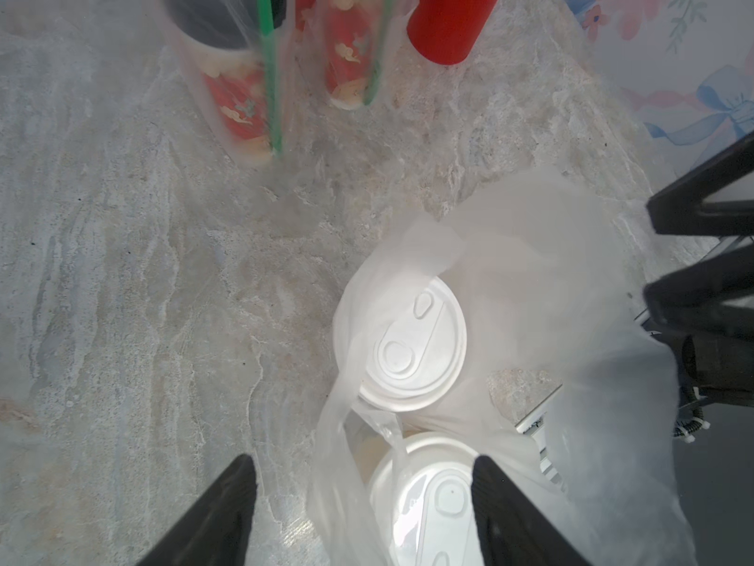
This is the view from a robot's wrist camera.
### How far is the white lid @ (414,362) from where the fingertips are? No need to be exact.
10 centimetres.

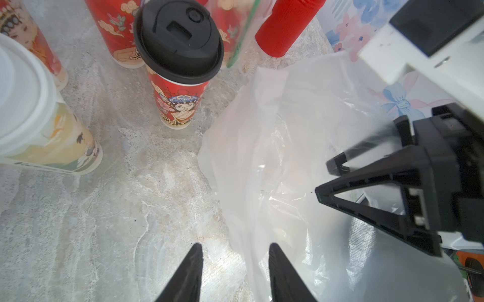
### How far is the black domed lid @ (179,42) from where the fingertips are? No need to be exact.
17 centimetres.

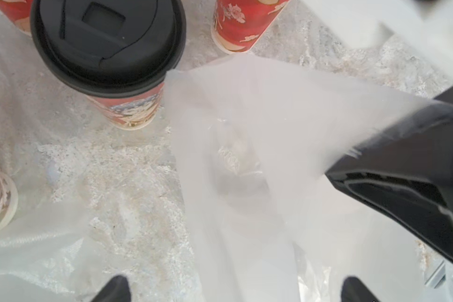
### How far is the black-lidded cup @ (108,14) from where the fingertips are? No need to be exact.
15 centimetres.

